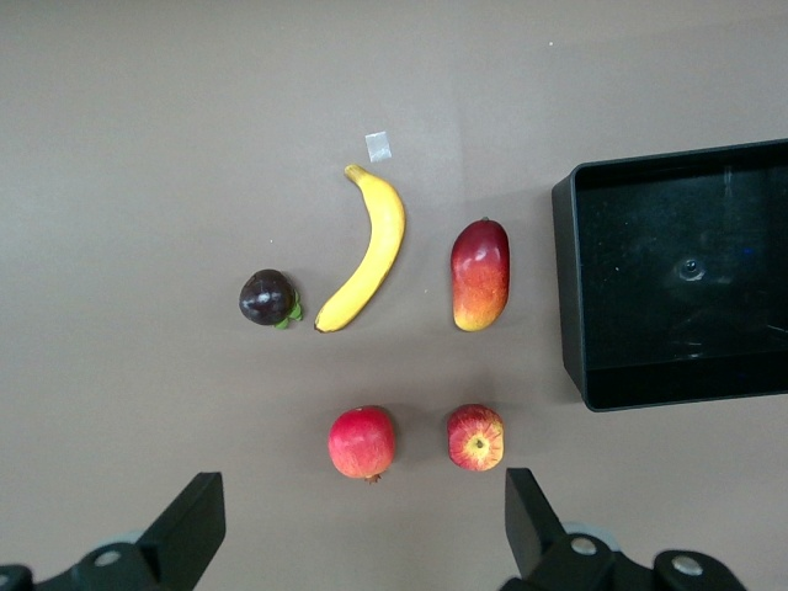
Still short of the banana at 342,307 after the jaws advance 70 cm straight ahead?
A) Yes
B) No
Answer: B
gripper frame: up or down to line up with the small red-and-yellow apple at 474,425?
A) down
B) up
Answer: A
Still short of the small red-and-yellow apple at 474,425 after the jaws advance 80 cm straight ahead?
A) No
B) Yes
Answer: A
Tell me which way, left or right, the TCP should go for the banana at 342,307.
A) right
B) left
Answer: B
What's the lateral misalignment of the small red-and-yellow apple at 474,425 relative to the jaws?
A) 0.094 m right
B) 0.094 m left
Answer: A
